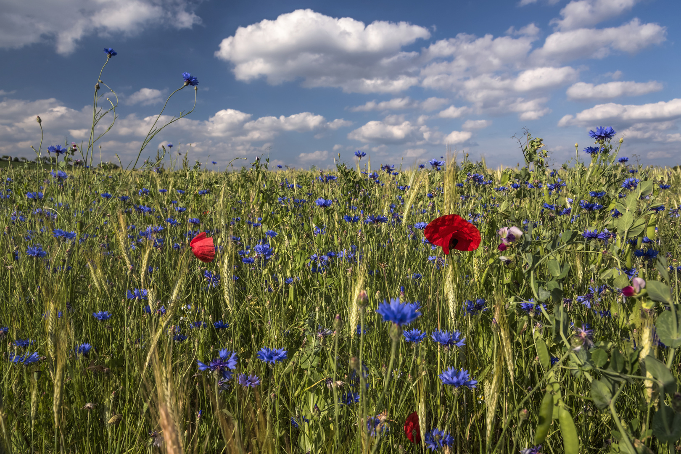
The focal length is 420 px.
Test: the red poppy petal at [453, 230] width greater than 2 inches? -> Yes
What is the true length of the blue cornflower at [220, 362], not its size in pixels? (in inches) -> My estimate is 1.8 inches.
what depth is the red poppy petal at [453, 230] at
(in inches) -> Maybe 21.1 inches.
